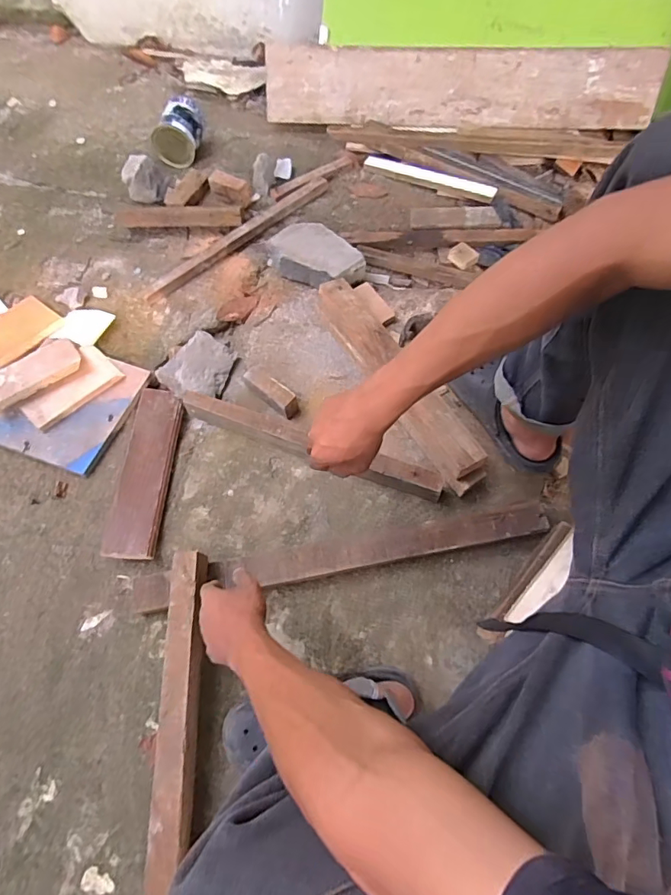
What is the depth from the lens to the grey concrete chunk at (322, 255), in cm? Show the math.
Opposite edges: (268, 257), (364, 257)
Actual size parallel to the image plane ≈ 21.5 cm
Apparent size = 364 - 268 = 96 px
Focal length ≈ 470 px
Depth = focal length * actual size / apparent size = 470 * 21.5 / 96 = 105.3 cm
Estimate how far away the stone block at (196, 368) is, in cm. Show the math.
Opposite edges: (216, 339), (176, 395)
Actual size parallel to the image plane ≈ 13.9 cm
Apparent size = sqrt((216 - 176)^2 + (395 - 339)^2) = 69 px
Depth = focal length * actual size / apparent size = 470 * 13.9 / 69 = 94.7 cm
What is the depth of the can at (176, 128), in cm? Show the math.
Opposite edges: (177, 96), (177, 169)
Actual size parallel to the image plane ≈ 19.5 cm
Apparent size = 169 - 96 = 73 px
Depth = focal length * actual size / apparent size = 470 * 19.5 / 73 = 125.5 cm
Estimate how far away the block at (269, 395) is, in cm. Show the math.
Opposite edges: (245, 371), (298, 414)
Actual size parallel to the image plane ≈ 13.2 cm
Apparent size = sqrt((298 - 245)^2 + (414 - 371)^2) = 68 px
Depth = focal length * actual size / apparent size = 470 * 13.2 / 68 = 91.2 cm
